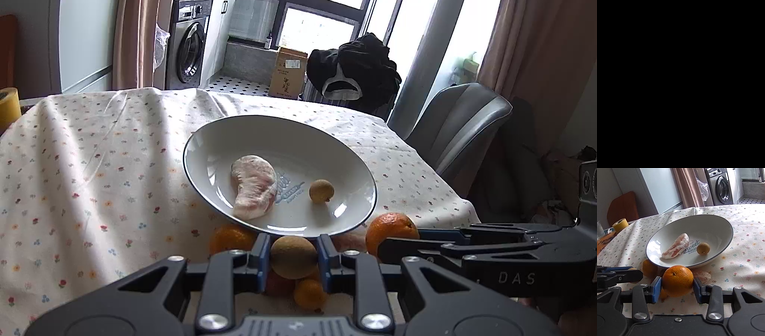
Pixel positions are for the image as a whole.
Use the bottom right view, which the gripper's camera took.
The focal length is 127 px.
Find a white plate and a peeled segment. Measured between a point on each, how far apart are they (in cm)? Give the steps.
White plate: pixel (730, 237), depth ~ 23.6 cm
Peeled segment: pixel (702, 275), depth ~ 21.2 cm
Offset across the image ~ 9.1 cm
Depth offset = 23.6 - 21.2 = 2.4 cm
Total distance = sqrt(offset across the image**2 + depth offset**2) = sqrt(9.1**2 + 2.4**2) = 9.4 cm
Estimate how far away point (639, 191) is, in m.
1.056
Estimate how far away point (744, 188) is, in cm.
224.3
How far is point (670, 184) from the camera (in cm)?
111.6
